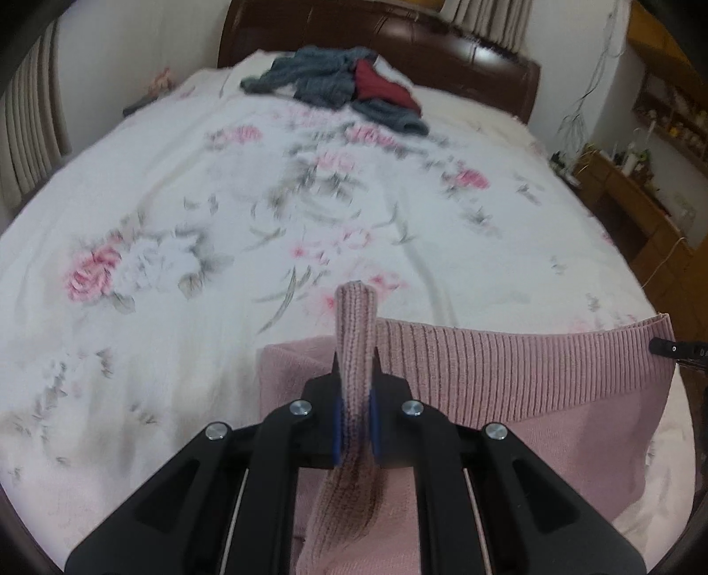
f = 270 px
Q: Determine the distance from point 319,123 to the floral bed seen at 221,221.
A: 16.7 inches
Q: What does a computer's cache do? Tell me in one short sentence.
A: It keeps frequently used data close at hand so it can be accessed faster.
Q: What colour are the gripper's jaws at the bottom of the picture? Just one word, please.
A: Black
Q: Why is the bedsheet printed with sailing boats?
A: It's printed with flowers, not boats.
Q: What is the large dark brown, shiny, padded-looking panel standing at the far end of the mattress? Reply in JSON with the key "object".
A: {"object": "headboard"}
